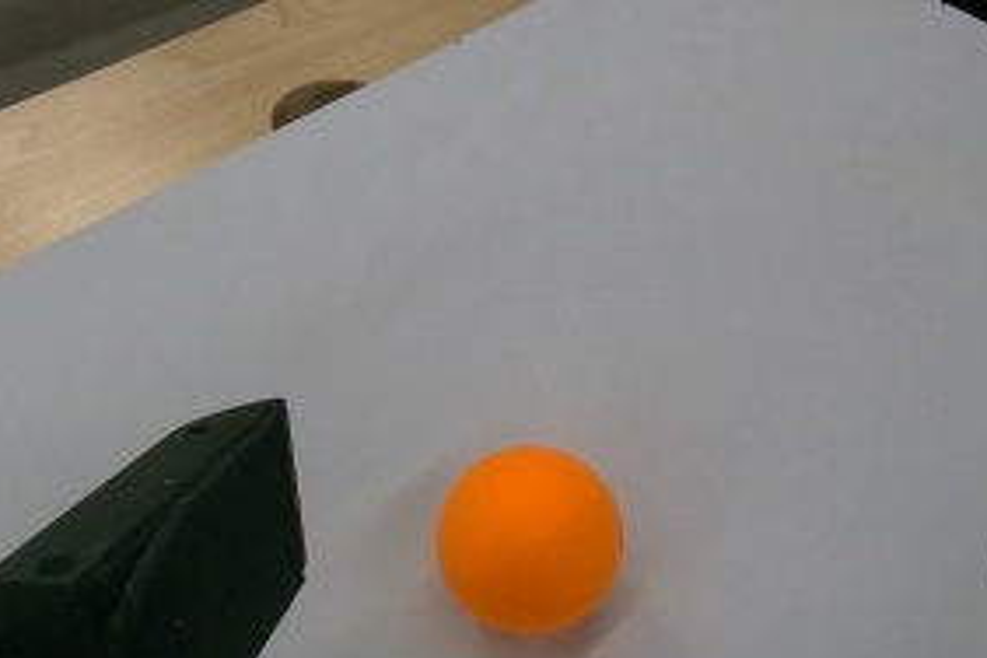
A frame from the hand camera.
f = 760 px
What's the range from the camera to the ball at column 530, row 537?
Answer:
15.2 centimetres.
To pick up the ball at column 530, row 537, how wide is it across?
Answer:
3.8 centimetres.
